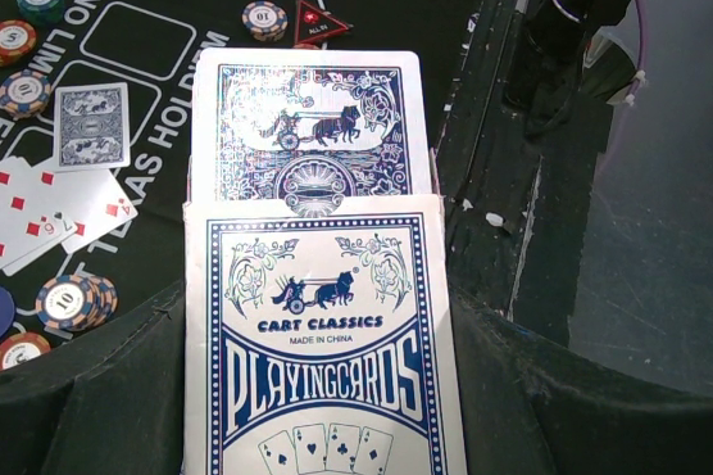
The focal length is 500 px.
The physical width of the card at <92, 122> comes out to 6.3 centimetres.
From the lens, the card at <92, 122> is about 44.7 centimetres away.
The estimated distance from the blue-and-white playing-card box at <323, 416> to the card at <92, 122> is 41.8 centimetres.
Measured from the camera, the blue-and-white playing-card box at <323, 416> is 11.1 centimetres away.
